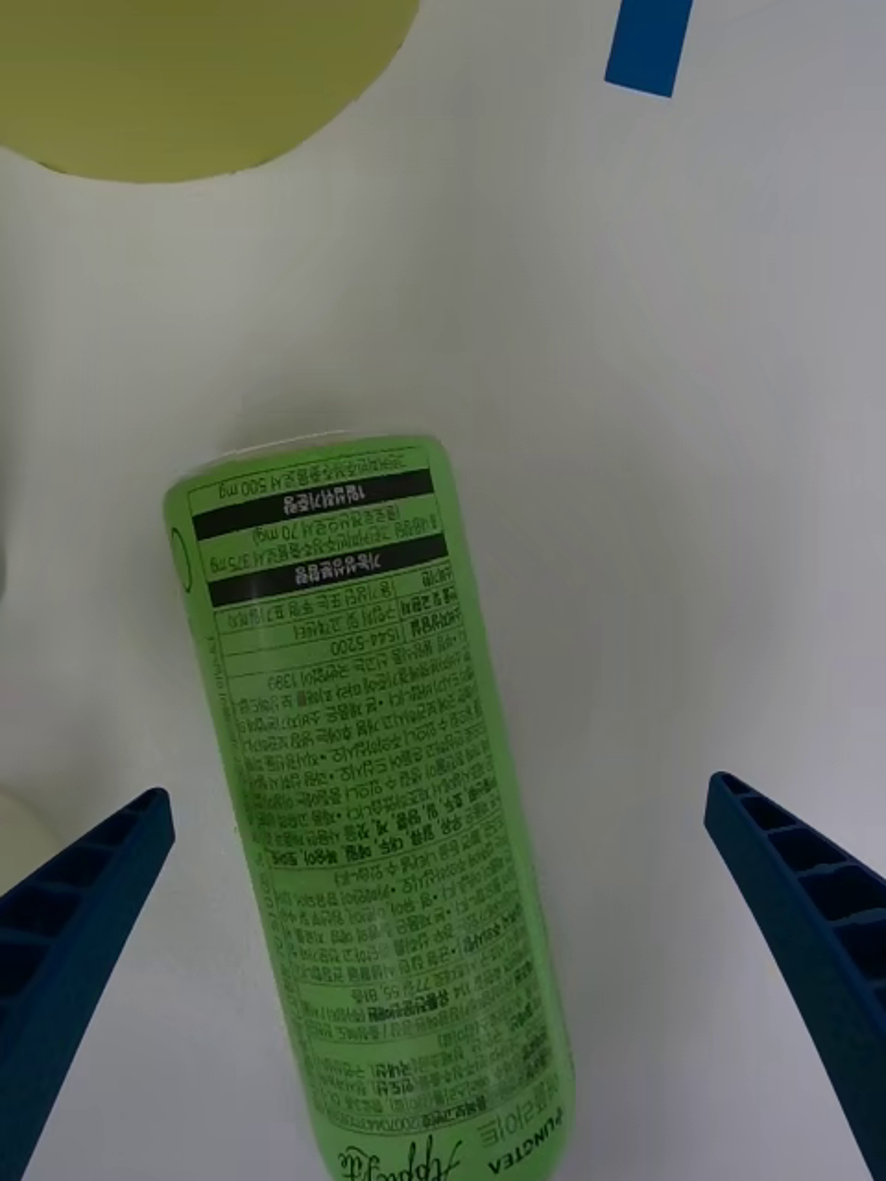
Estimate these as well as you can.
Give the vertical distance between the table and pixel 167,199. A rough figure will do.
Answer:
0 mm
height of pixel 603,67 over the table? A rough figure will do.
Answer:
0 mm
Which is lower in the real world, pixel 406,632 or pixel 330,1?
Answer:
pixel 330,1
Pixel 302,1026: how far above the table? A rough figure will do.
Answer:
56 mm
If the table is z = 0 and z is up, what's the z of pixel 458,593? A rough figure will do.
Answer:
52 mm
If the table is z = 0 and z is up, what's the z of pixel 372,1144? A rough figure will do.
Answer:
62 mm
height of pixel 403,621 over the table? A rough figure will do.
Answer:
62 mm
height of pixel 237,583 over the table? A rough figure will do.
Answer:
62 mm
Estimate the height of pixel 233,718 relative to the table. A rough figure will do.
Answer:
57 mm
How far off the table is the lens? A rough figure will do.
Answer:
199 mm
